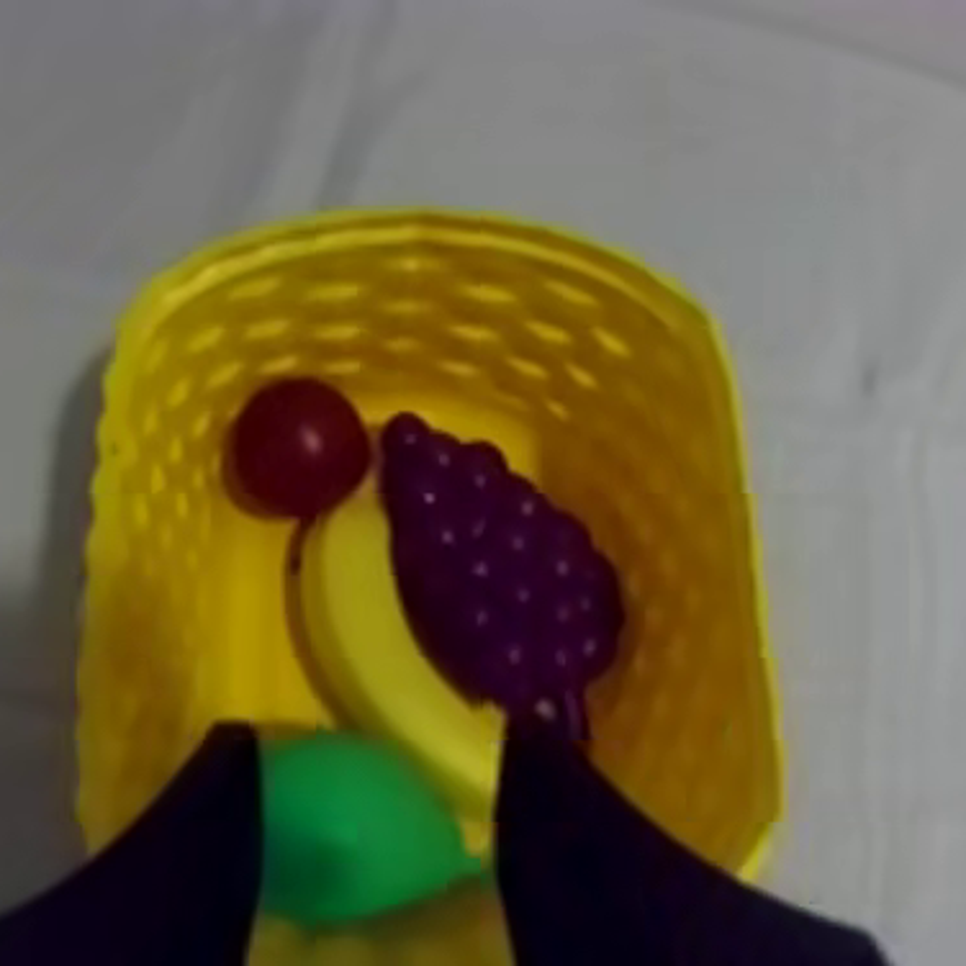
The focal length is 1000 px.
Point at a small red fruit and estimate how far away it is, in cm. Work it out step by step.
Position in the image: (299, 443)
Edge pixels: (265, 515), (329, 387)
Span in the image = √((329 − 265)² + (515 − 387)²) = 143 px
True span ≈ 5.4 cm
Depth = focal length × true span ÷ span in the image = 1000 × 5.4 ÷ 143 = 37.8 cm
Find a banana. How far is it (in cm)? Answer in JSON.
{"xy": [363, 643], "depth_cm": 34.0}
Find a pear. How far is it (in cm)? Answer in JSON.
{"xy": [355, 831], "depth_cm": 29.5}
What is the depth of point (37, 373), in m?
0.42
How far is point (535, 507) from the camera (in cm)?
34.9
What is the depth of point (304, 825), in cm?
29.5
